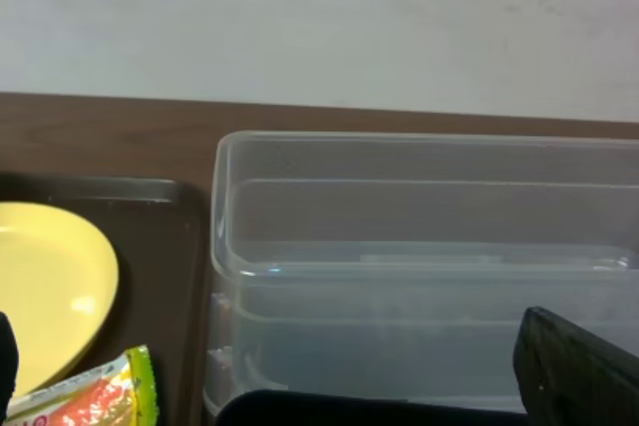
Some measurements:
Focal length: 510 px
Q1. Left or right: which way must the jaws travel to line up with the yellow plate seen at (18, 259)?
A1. Confirmed: left.

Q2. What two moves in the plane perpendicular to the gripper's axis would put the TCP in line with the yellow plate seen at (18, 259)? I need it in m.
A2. The in-plane displacement from the gripper axis to the yellow plate seen at (18, 259) amounts to 0.168 metres left and 0.133 metres down.

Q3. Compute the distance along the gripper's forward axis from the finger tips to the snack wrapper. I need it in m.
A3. Around 0.103 metres forward.

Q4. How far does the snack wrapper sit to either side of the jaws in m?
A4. 0.083 metres left to line up with the snack wrapper.

